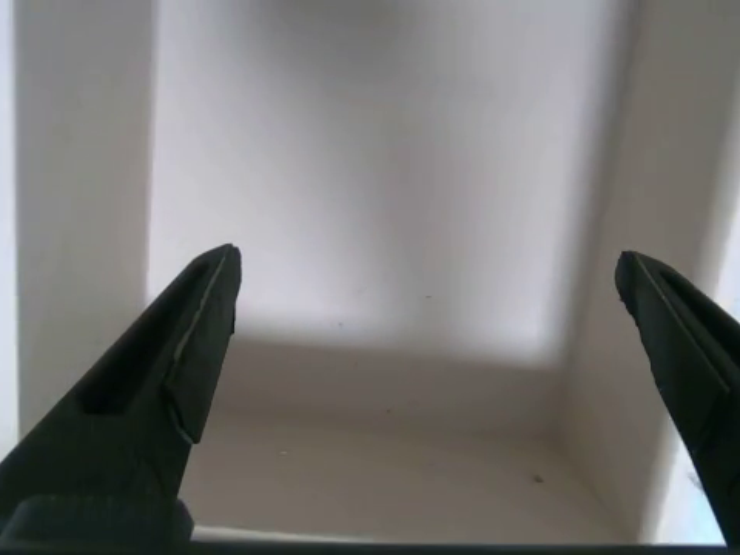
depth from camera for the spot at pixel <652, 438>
Looks like 27.0 cm.
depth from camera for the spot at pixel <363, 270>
Looks like 38.1 cm.
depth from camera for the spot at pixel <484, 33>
Looks like 34.3 cm.
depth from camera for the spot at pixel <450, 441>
Looks like 38.1 cm.
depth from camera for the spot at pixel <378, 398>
Looks like 39.4 cm.
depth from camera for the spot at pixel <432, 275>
Looks like 38.2 cm.
